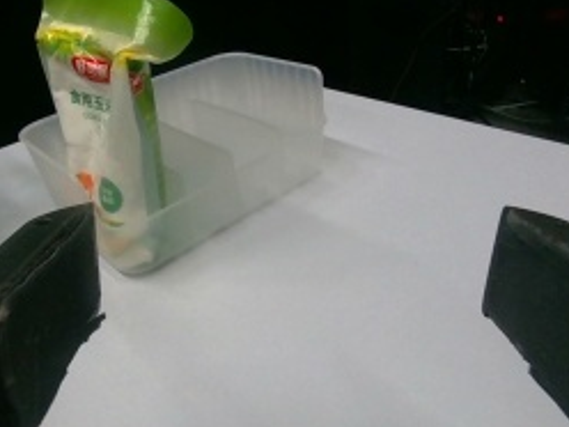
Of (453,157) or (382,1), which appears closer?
(453,157)

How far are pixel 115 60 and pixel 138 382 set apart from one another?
0.641ft

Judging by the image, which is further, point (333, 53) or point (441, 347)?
point (333, 53)

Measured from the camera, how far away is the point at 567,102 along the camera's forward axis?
185.3 centimetres

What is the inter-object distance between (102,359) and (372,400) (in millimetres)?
163

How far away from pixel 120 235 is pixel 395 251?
0.20 m

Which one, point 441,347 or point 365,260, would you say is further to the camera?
point 365,260

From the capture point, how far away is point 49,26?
0.34 m

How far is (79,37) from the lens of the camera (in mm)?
326

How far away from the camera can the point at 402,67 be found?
178.2 cm

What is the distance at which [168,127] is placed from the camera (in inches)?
17.04

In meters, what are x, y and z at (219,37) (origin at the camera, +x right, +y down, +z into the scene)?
(-0.206, -0.547, 1.536)

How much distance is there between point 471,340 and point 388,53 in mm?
1632

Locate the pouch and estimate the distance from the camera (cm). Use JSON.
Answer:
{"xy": [106, 118], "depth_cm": 32.5}

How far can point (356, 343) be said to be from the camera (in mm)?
301

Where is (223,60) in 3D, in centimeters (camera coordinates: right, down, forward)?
(-6.3, -15.6, 50.5)

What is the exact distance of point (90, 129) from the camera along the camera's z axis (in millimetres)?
347

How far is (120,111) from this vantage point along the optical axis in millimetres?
312
